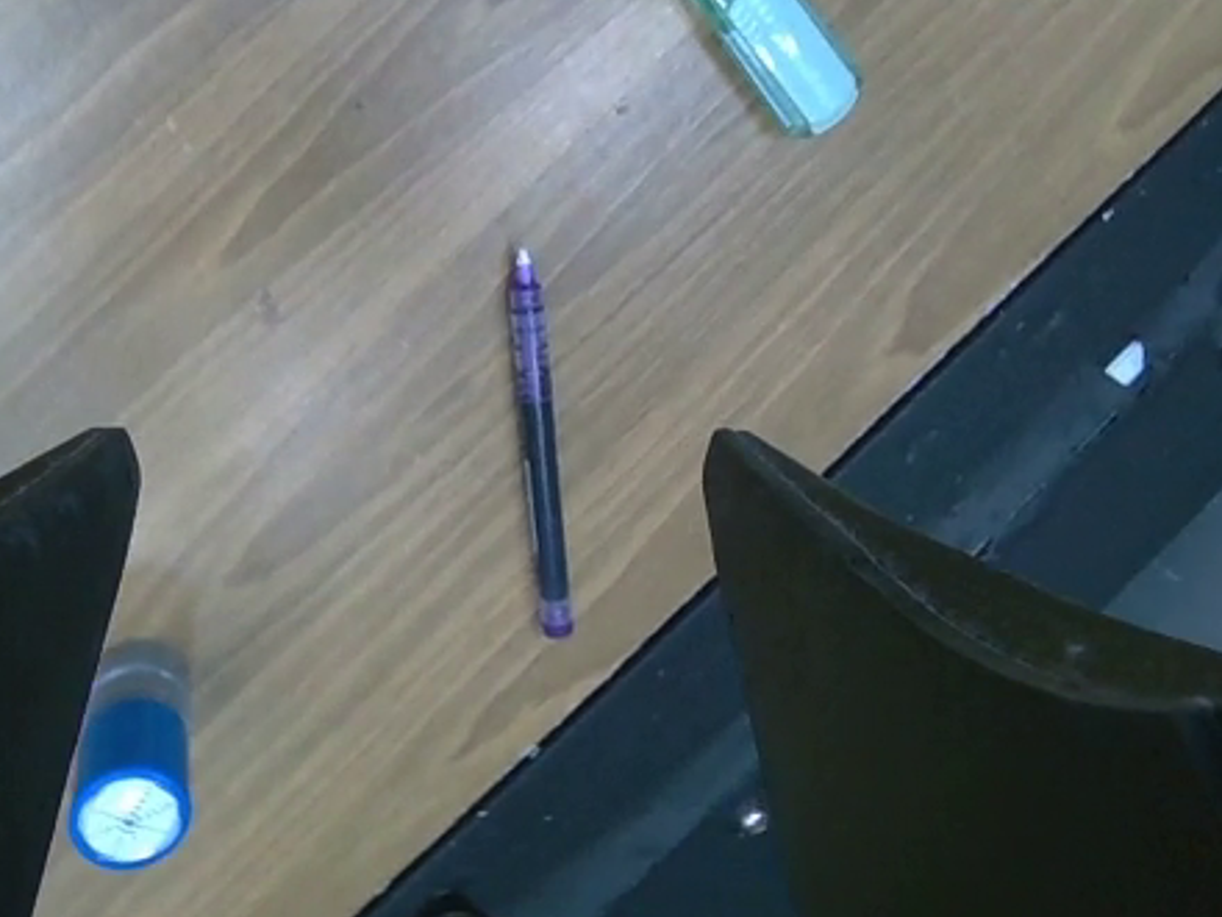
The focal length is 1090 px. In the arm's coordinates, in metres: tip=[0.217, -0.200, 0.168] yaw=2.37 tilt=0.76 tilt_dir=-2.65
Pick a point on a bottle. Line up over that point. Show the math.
Bottle: at (784, 51)
Going straight down, the gripper lands at: (285, 298)
Gap right in the picture ≈ 0.139 m
Gap up in the picture ≈ 0.067 m
Picture right, in the arm's axes = (cos(yaw), sin(yaw)) = (cos(2.37), sin(2.37)) = (-0.717, 0.697)
Picture up, in the arm's axes = (-sin(yaw), cos(yaw)) = (-0.697, -0.717)
Move = gap right · picture right + gap up · picture up = 0.139 · (-0.717, 0.697) + 0.067 · (-0.697, -0.717) = (-0.146, 0.049) m
Goal = tip + move = (0.217, -0.200) + (-0.146, 0.049) = (0.071, -0.151) m
Length of the move = √((-0.146)² + 0.049²) = 0.154 m
Already lined up (within 0.02 m)? 0.154 ≥ 0.02, so no
